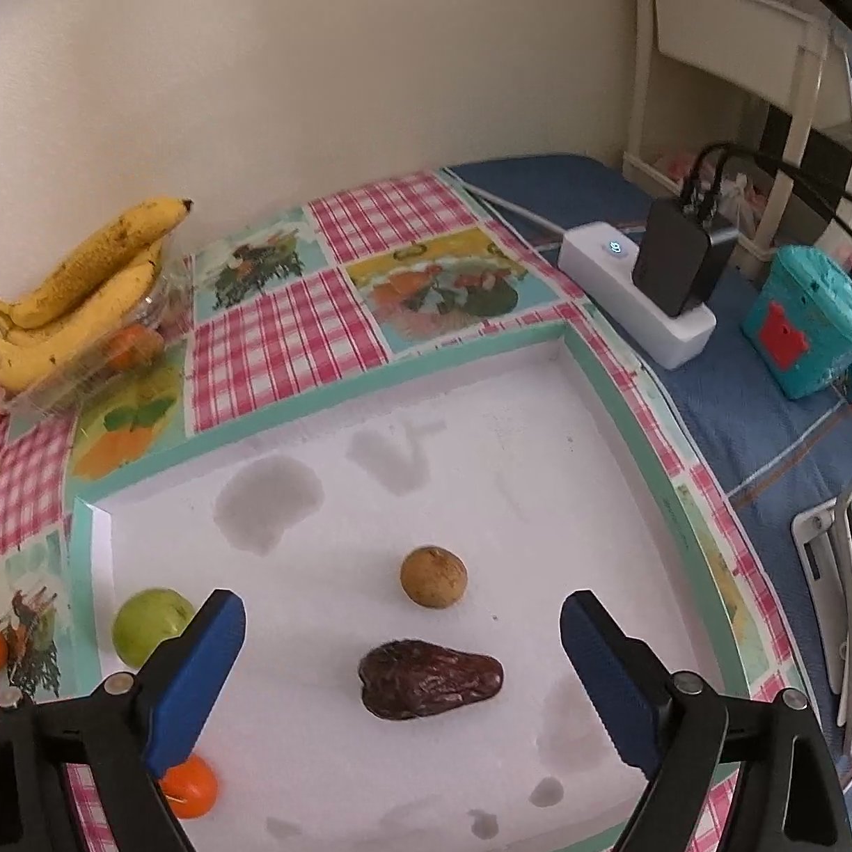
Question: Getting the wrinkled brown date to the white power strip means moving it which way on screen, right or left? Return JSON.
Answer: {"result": "right"}

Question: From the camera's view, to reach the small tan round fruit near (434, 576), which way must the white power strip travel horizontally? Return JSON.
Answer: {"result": "left"}

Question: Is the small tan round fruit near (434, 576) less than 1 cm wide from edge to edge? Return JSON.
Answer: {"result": false}

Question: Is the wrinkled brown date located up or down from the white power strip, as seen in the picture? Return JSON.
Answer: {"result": "down"}

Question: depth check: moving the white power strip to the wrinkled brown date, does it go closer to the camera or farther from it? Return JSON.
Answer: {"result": "closer"}

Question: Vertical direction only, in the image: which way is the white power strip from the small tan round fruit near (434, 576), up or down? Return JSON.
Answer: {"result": "up"}

